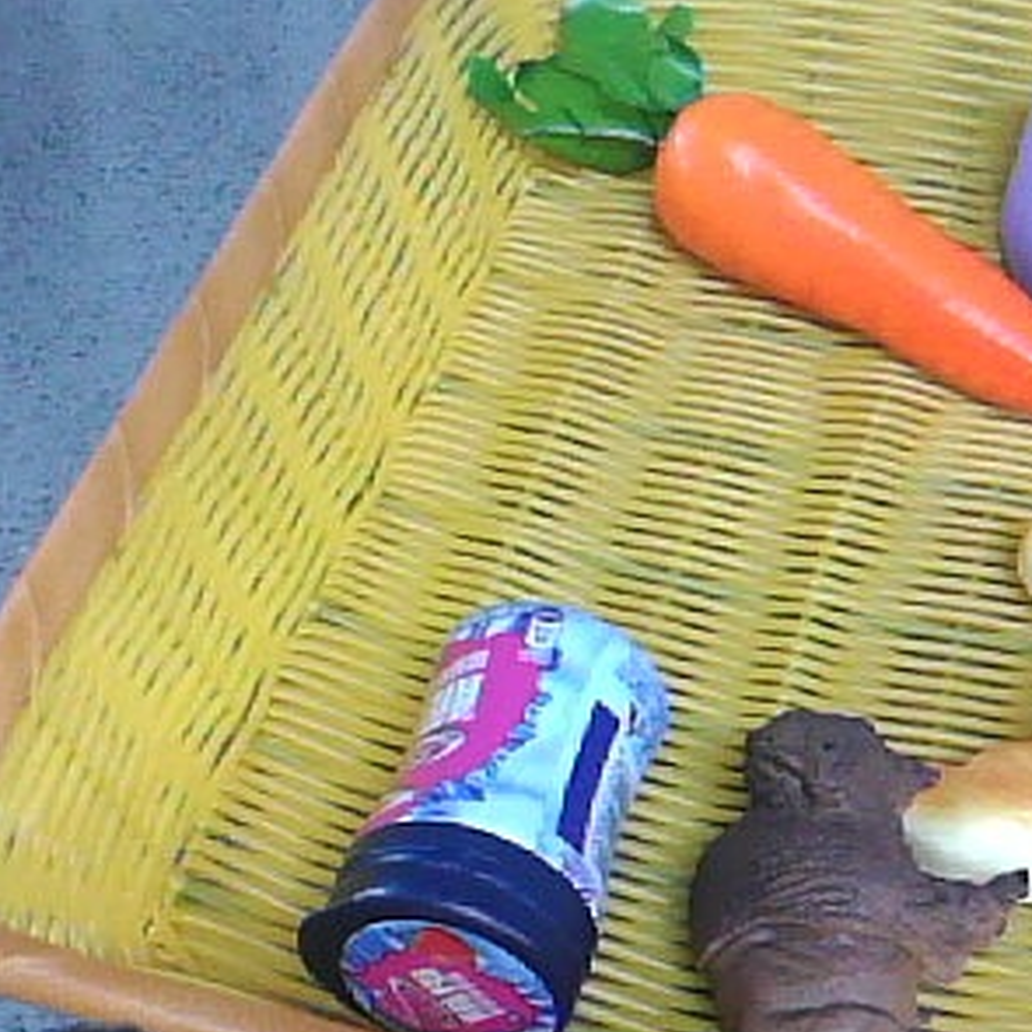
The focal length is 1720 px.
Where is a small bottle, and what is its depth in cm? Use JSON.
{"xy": [453, 935], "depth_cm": 28.7}
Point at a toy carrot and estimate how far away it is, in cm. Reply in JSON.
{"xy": [757, 187], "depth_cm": 44.6}
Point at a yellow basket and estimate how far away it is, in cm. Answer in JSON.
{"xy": [446, 386], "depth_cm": 43.9}
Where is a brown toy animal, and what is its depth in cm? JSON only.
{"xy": [816, 921], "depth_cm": 31.3}
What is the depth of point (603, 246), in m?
0.474
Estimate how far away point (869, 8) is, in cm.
48.8
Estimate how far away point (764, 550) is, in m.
0.410
